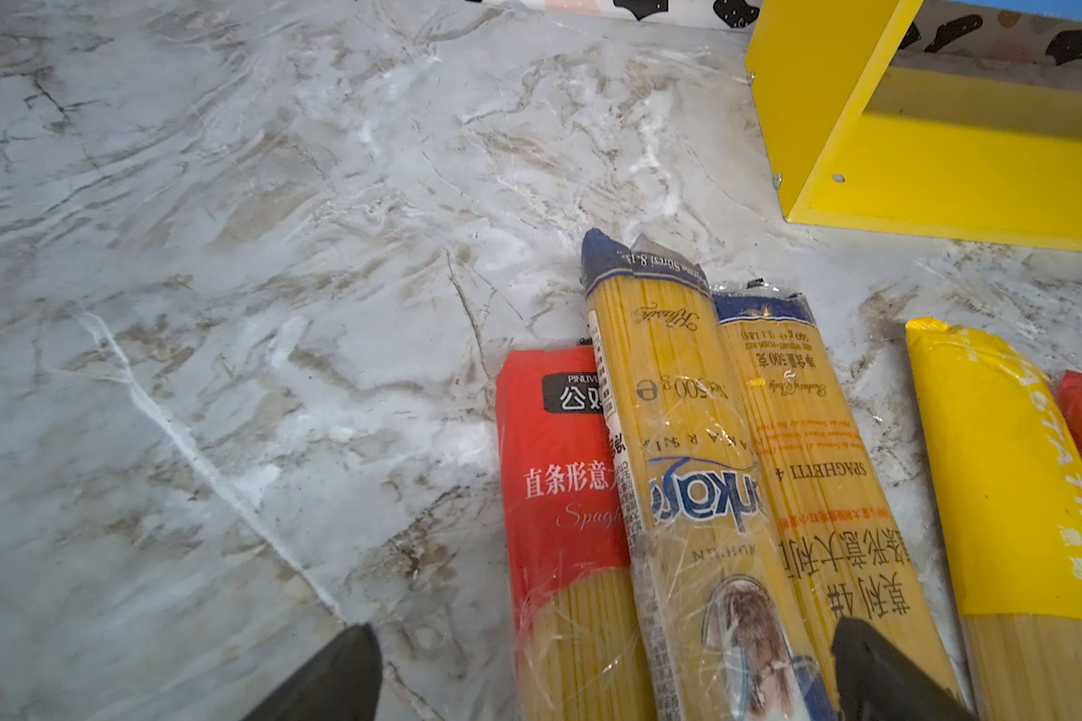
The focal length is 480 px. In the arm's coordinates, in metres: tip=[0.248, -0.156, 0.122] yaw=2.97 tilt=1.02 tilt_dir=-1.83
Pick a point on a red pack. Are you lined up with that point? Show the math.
Red pack: at (564, 521)
Going straight down, the gripper lands at: (571, 680)
Error right in the picture ≈ -0.005 m
Error up in the picture ≈ 0.051 m
Picture right, in the arm's axes = (cos(yaw), sin(yaw)) = (cos(2.97), sin(2.97)) = (-0.985, 0.171)
Picture up, in the arm's axes = (-sin(yaw), cos(yaw)) = (-0.171, -0.985)
Move = error right · picture right + error up · picture up = -0.005 · (-0.985, 0.171) + 0.051 · (-0.171, -0.985) = (-0.004, -0.051) m
New position = tip + move = (0.248, -0.156) + (-0.004, -0.051) = (0.244, -0.207) m
Length of the move = √((-0.004)² + (-0.051)²) = 0.051 m
Lined up (within 0.02 m)? 0.051 ≥ 0.02, so no
